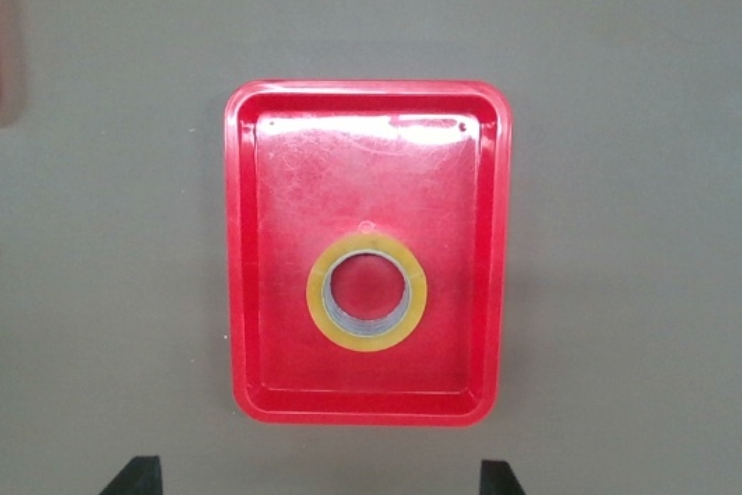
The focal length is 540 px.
- If a label said the tape is shorter than the red tray located at [382, 175], would the label be inaccurate?
- No.
- If someone claimed the red tray located at [382, 175] is larger than the tape, would they be in error?
- No.
